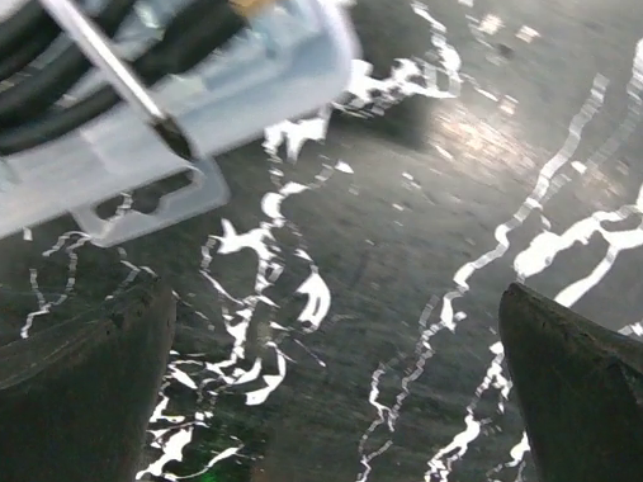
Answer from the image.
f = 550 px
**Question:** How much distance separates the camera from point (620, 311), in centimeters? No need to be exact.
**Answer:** approximately 23 centimeters

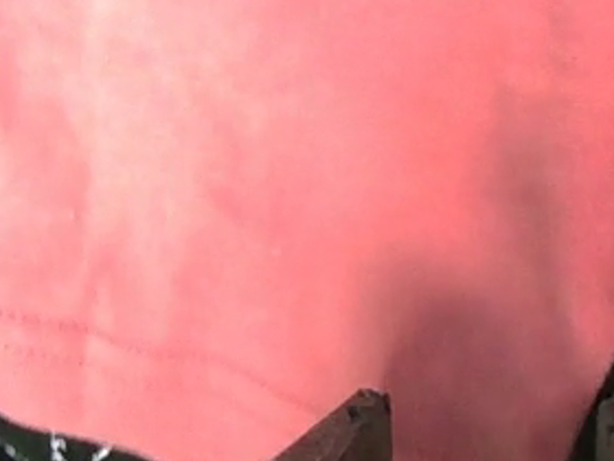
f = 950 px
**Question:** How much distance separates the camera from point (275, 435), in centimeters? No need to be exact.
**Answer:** approximately 17 centimeters

